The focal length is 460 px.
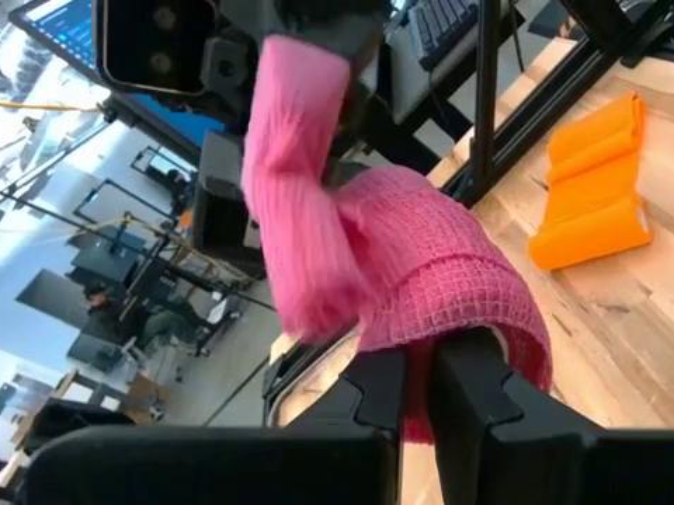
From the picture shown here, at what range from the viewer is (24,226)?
479.2 centimetres

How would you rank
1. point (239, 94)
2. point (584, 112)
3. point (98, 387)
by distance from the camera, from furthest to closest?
point (98, 387) → point (584, 112) → point (239, 94)

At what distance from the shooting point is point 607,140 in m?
0.455

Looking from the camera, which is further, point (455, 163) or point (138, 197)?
point (138, 197)

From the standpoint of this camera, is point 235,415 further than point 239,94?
Yes

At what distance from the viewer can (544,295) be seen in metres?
0.435

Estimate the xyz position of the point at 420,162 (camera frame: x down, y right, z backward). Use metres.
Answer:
(-0.200, 0.186, -0.995)

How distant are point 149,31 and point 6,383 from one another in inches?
199.74

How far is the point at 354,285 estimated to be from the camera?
4.01 inches

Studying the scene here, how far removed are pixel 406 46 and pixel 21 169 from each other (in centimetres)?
463.4

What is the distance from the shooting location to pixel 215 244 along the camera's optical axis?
0.770ft

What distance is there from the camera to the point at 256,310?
4.390 meters

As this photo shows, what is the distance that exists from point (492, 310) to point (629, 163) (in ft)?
1.435

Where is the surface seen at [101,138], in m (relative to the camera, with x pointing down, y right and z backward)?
(-1.186, -2.424, -4.917)

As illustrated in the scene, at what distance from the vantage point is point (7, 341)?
14.680ft

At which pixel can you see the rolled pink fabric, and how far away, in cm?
(428, 281), 9.4 cm

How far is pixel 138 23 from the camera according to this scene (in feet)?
0.630

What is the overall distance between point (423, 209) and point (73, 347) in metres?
5.330
